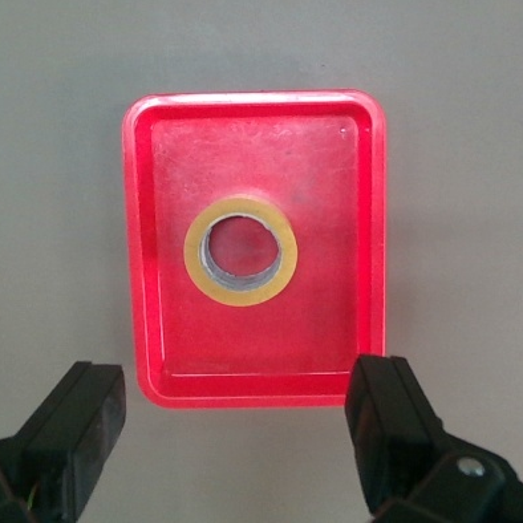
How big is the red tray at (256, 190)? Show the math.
Real span ≈ 33.3 cm
Endpoints: (253, 93), (257, 404)
Span in pixels = √((257 − 253)² + (404 − 93)²) = 311 px
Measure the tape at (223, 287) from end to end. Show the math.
Real span ≈ 11.3 cm
Endpoints: (183, 250), (296, 250)
Span in pixels = 296 − 183 = 113 px
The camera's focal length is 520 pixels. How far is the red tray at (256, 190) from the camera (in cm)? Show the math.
Distance = focal length × real span / span in pixels = 520 × 33.3 / 311 = 55.7 cm
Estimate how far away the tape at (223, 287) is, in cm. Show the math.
Distance = focal length × real span / span in pixels = 520 × 11.3 / 113 = 52.0 cm
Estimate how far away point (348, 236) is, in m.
0.560
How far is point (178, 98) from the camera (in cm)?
52.3
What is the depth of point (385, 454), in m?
0.169
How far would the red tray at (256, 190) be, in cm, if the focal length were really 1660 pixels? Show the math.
Distance = focal length × real span / span in pixels = 1660 × 33.3 / 311 = 177.7 cm
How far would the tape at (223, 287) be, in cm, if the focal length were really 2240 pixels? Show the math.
Distance = focal length × real span / span in pixels = 2240 × 11.3 / 113 = 224.0 cm
